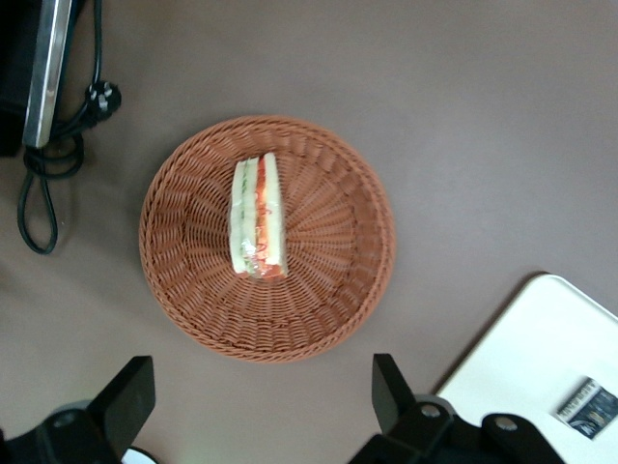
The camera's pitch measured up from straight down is 12°.
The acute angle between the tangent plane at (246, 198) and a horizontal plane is 52°.
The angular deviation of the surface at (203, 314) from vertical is 37°.
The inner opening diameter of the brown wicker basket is 274 millimetres.
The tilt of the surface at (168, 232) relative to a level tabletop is 60°.
